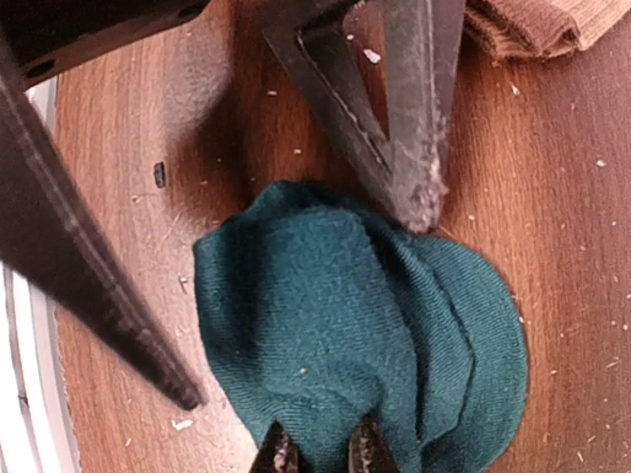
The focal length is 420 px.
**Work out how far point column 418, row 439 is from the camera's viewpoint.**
approx. 3.9 inches

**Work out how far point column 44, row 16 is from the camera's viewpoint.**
approx. 2.4 inches

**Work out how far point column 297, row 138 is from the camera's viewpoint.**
approx. 4.7 inches

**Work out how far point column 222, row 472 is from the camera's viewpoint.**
approx. 4.7 inches

